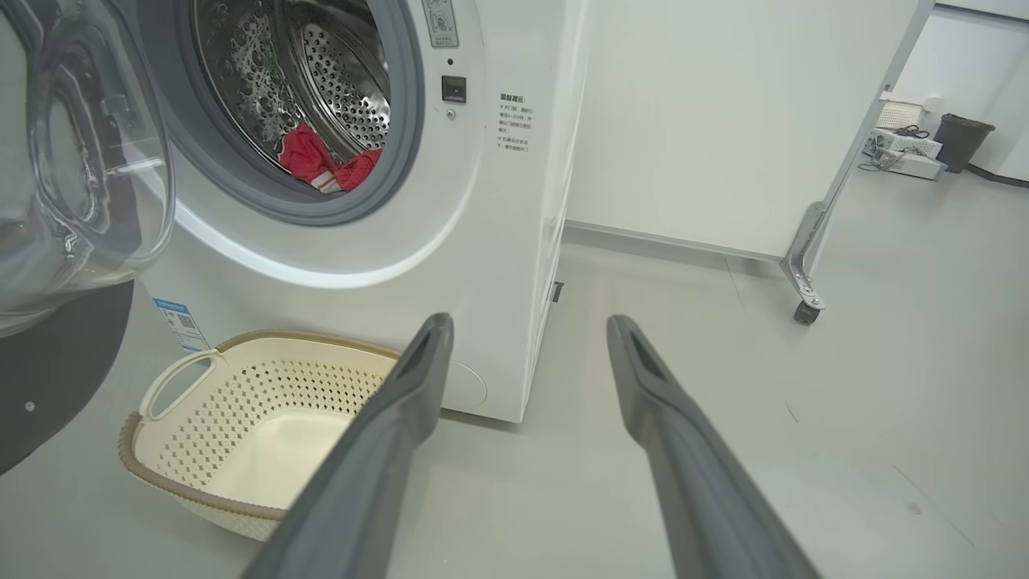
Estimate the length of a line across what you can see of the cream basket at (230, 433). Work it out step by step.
True size: about 22.1 cm
Endpoints: (180, 501), (304, 333)
Size in the image = sqrt((304 - 180)^2 + (501 - 333)^2) = 209 px
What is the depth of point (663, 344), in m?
0.75
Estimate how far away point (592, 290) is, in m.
0.87
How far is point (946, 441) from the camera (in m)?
0.60
